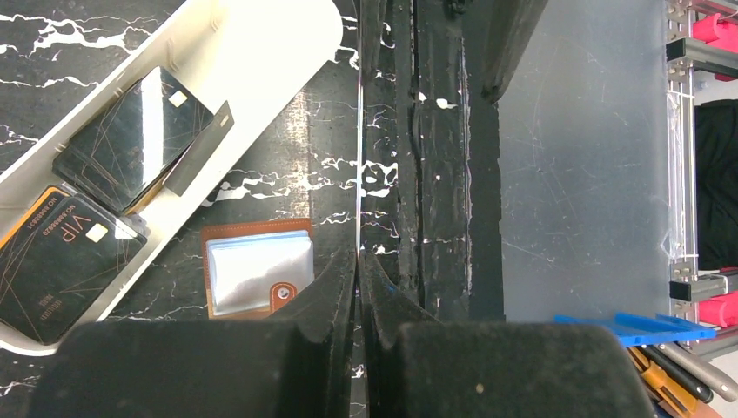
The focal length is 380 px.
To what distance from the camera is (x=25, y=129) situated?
0.295 meters

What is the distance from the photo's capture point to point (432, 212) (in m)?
0.454

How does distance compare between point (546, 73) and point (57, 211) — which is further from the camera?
point (546, 73)

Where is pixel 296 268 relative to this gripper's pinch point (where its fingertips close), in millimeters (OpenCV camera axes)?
(-62, 37, 218)

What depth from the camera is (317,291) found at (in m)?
0.097

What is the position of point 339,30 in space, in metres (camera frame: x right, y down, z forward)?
(-0.019, -0.155, 0.317)

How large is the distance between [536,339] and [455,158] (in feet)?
1.480

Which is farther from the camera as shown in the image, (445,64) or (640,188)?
(640,188)

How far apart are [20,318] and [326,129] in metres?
0.287

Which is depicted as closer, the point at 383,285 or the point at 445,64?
the point at 383,285

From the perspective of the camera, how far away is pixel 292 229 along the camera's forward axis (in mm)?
374

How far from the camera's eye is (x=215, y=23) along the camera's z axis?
0.345m

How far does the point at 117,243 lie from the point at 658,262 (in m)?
0.775

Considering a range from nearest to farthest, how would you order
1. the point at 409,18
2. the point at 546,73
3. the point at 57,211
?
the point at 57,211 < the point at 409,18 < the point at 546,73

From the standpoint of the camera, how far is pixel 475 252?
0.473 m

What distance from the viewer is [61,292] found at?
9.67 inches

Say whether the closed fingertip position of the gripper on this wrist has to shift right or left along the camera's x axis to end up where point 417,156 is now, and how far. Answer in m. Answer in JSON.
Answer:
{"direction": "right", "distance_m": 0.068}

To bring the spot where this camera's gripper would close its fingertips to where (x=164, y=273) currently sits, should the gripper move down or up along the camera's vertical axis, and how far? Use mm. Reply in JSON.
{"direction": "down", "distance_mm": 37}

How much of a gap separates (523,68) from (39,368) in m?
0.614

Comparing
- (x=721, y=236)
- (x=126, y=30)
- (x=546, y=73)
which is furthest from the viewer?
(x=721, y=236)

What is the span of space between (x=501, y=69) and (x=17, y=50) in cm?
37.0

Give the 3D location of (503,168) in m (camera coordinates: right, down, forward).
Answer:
(0.186, -0.058, 0.493)

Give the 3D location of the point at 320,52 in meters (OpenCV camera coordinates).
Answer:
(-0.039, -0.150, 0.352)

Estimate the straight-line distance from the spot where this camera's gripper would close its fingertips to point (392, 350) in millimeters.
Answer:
108

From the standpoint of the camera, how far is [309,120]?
1.277 ft

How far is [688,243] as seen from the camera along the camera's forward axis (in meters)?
0.667

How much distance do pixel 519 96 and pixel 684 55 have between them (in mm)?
372
